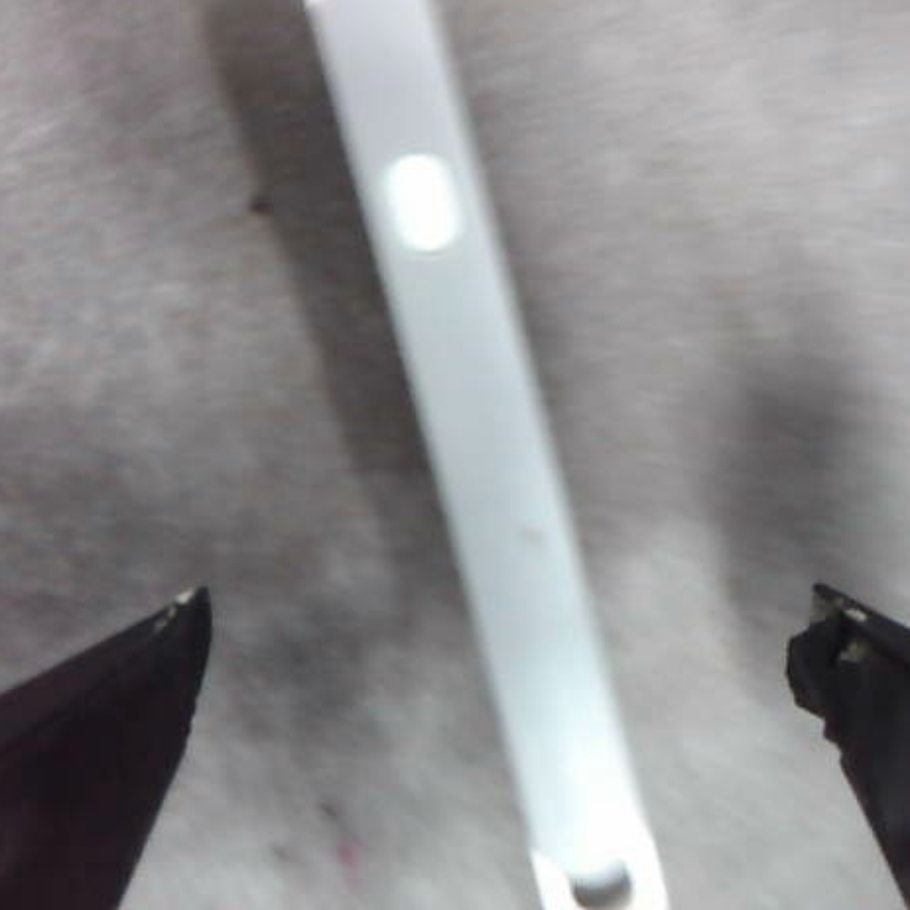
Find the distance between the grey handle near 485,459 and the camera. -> about 15.6 cm
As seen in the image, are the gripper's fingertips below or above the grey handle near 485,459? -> below
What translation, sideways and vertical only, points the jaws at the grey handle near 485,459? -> 0.4 cm left / 1.3 cm up
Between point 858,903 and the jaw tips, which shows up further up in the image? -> the jaw tips
